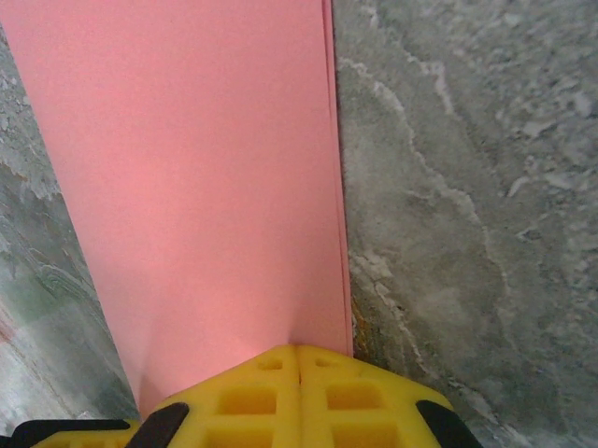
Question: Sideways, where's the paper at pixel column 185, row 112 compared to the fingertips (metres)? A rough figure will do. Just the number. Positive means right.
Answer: -0.03

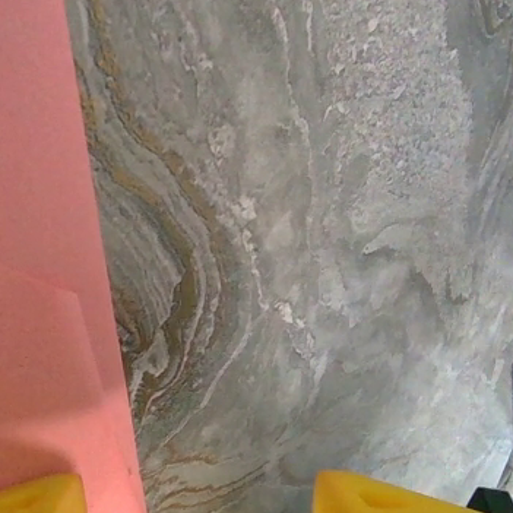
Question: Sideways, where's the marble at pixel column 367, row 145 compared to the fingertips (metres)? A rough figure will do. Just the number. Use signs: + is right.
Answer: +0.04

